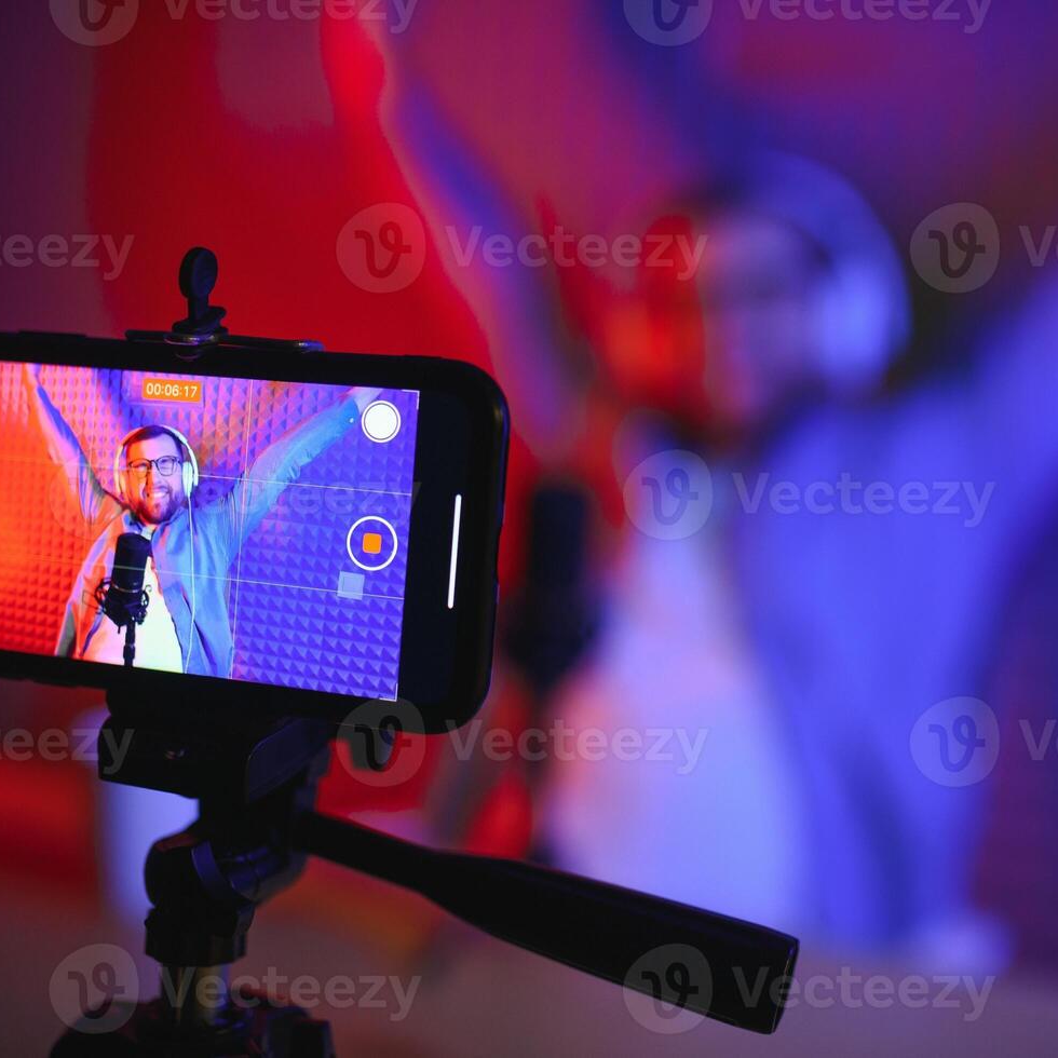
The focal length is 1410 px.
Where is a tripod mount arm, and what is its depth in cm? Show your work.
Location: (585, 924)
Opposite edges: (294, 829), (785, 991)
Size in the image = √((785 − 294)² + (991 − 829)²) = 517 px
Real size ≈ 11.6 cm
Depth = focal length × real size ÷ size in the image = 1410 × 11.6 ÷ 517 = 31.6 cm
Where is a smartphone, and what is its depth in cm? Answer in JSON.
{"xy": [192, 523], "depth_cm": 35.5}
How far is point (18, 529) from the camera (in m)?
0.365
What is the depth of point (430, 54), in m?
0.505
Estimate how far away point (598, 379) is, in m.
0.499
